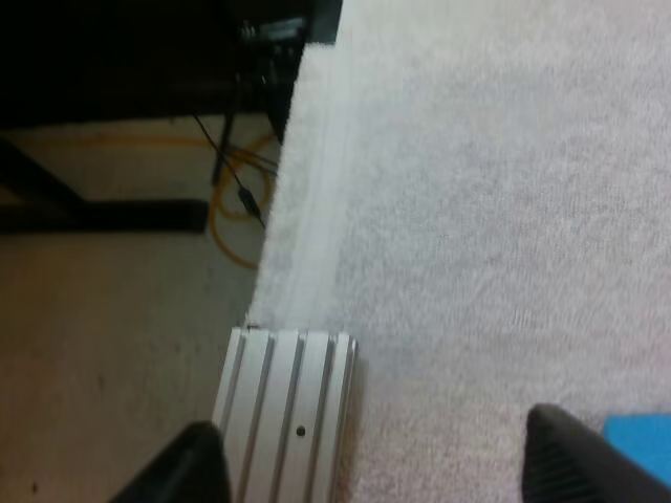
Which one is more distant from the lens: the point at (x=351, y=445) or the point at (x=484, y=86)? -> the point at (x=484, y=86)
Can you tell how far the point at (x=531, y=364) is from the camera in centimeters? Round it. -> 35 centimetres
Judging from the image, how far is the point at (x=484, y=86) from the point at (x=186, y=93) in centimeters? Round it. -> 114 centimetres
How far into the scene is the point at (x=637, y=322), counting from the camera in centimeters? Round it. -> 34 centimetres
